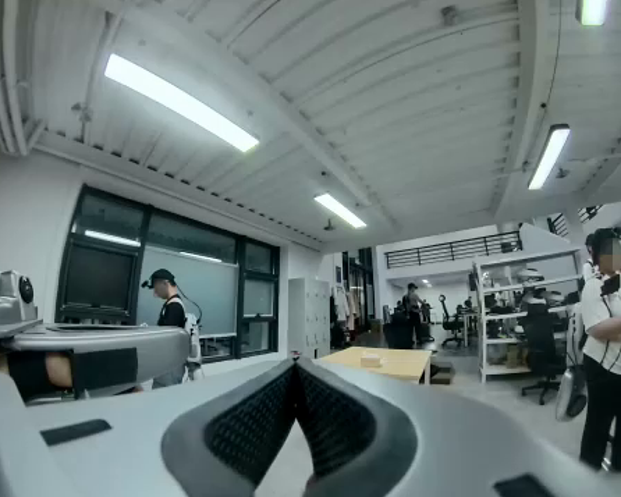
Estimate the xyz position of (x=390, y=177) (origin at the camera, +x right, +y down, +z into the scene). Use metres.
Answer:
(1.007, -0.892, 2.514)

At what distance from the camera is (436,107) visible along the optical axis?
4.837 ft

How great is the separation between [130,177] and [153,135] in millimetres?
675

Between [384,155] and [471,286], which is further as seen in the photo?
[471,286]

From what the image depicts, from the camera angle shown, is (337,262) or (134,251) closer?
(134,251)

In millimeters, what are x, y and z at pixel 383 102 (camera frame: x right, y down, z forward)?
(604, -1190, 1494)

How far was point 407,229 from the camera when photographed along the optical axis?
395.7 centimetres

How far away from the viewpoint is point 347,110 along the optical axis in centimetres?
159.5

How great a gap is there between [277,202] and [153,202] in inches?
69.71

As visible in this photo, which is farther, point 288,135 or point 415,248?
point 415,248

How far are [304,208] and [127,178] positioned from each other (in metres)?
2.48

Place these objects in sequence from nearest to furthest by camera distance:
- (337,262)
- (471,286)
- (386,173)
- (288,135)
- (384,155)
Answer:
(288,135)
(384,155)
(386,173)
(471,286)
(337,262)

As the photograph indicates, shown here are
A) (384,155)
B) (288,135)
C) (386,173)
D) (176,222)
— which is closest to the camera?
(288,135)

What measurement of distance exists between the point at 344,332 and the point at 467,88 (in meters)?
4.82

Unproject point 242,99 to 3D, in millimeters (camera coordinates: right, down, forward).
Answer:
(-523, -1197, 1441)

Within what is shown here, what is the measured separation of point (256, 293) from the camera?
12.302ft

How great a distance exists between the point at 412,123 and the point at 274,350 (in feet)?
13.38

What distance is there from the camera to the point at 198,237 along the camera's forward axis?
3.04 metres

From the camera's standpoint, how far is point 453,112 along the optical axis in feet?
4.86

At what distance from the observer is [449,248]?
5437 mm

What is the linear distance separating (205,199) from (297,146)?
1.56 meters

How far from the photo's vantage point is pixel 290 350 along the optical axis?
140.70 inches

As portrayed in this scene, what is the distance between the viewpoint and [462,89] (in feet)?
4.12
